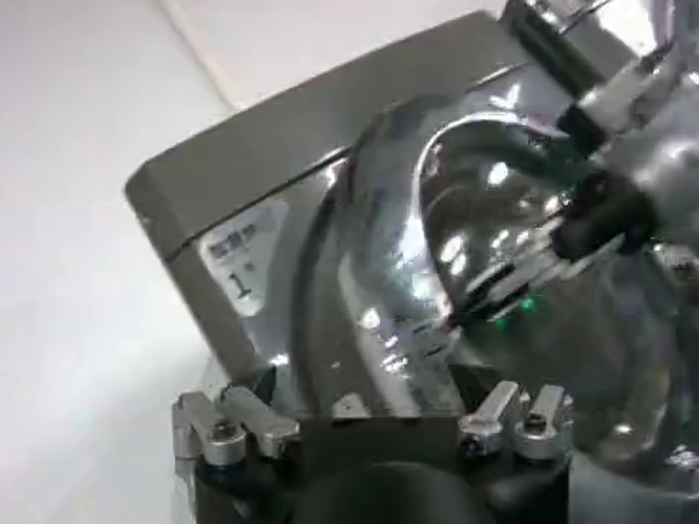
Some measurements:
Q: Straight-line distance, the spot at (563, 69) to the spot at (666, 219), in cm? Format: JSON
A: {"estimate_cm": 55.7}
Q: Between the spot at (339, 44) and the spot at (666, 219), which is further from where the shot was taken? Format: JSON
A: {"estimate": "spot at (339, 44)"}
Q: how much further back is the spot at (81, 181) compared to the spot at (160, 239)
In cm, please. Format: JSON
A: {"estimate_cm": 77.5}
Q: Check whether the distance from the camera to the spot at (506, 63) is below 100 cm. Format: JSON
A: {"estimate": true}
Q: Give the depth of the spot at (563, 69) relative to the camera. In cm, please. Format: JSON
A: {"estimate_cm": 80.9}
